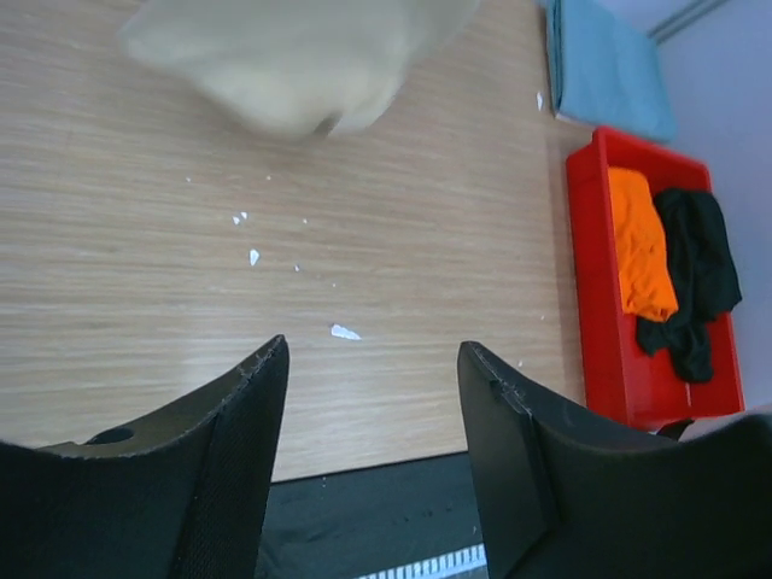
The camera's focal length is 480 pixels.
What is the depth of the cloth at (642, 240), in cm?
77.8
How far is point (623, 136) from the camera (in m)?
0.71
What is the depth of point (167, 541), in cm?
6.6
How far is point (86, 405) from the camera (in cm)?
39.5
